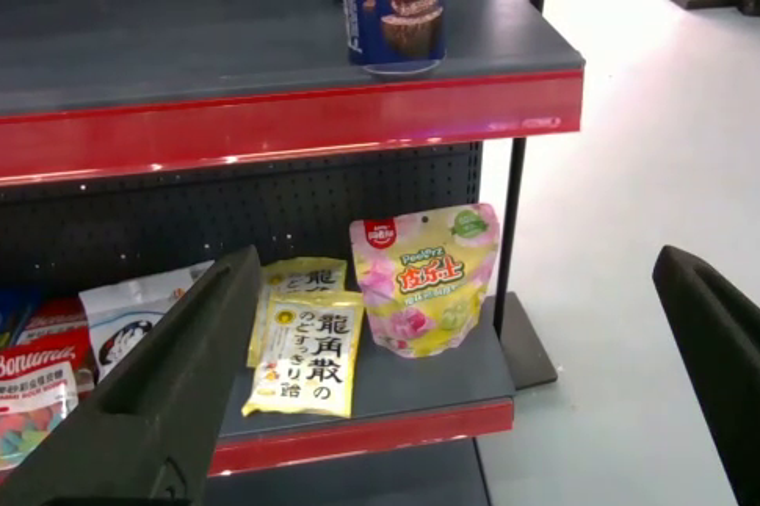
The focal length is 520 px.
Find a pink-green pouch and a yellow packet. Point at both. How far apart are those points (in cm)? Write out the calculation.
Pink-green pouch: pixel (420, 281), depth: about 62.2 cm
Yellow packet: pixel (307, 353), depth: about 67.2 cm
Gap across the image: about 17.3 cm
Depth gap = 67.2 - 62.2 = 5.0 cm
Straight-line distance = sqrt(gap across the image^2 + depth gap^2) = sqrt(17.3^2 + 5.0^2) = 18.0 cm
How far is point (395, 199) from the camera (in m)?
0.77
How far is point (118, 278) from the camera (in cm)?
79.1
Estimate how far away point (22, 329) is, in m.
0.72
